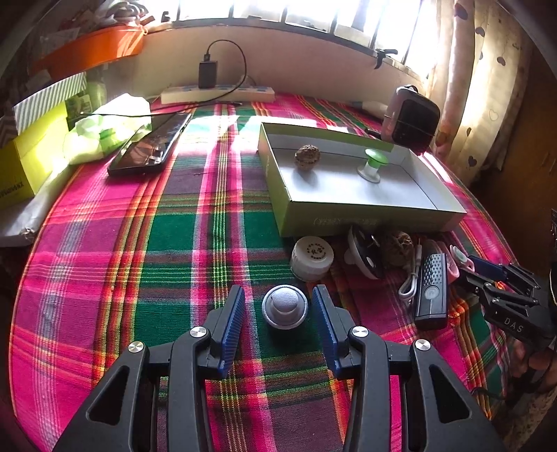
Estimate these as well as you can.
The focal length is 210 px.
Input: Camera-to-green-topped spool at column 373, row 163 range? (in inches)
Output: 9.1
Input: Camera-to-small white domed knob at column 284, row 307 range? (in inches)
Output: 4.0
Input: Camera-to-black remote at column 432, row 290 range? (in inches)
Output: 5.1
